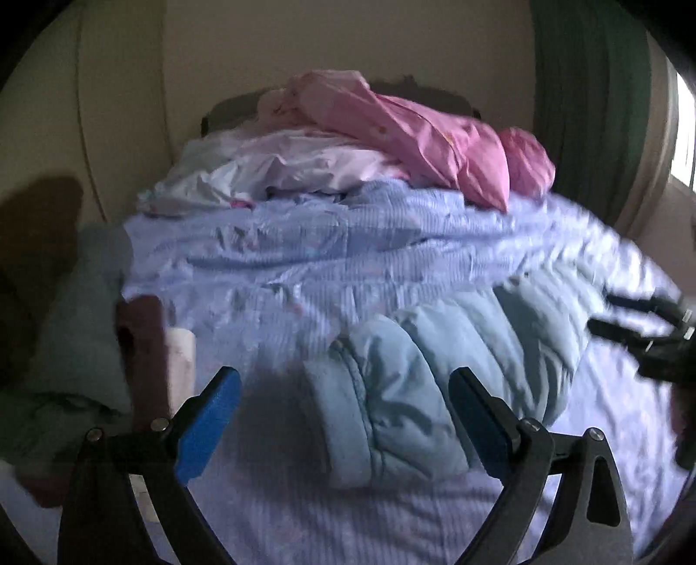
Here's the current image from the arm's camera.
1. At what distance from the camera does the spot at 429,307 appear? (in cm) Just the number.
24.0
2. Tell me the distance from the viewpoint to the spot at 333,294. (in cm) Just the number.
35.2
3. How far is the spot at 429,307 to the spot at 352,255? (in cm) Just the number.
20.3
4. Could you tell me how far apart the spot at 282,360 and the spot at 329,147 really are? (in cm) Just the number.
51.0
5. Give the depth of the spot at 234,208 relative to the camera. (in cm) Just the number.
58.9
6. How far back from the lens is the spot at 506,140? (in cm) Just the number.
65.2
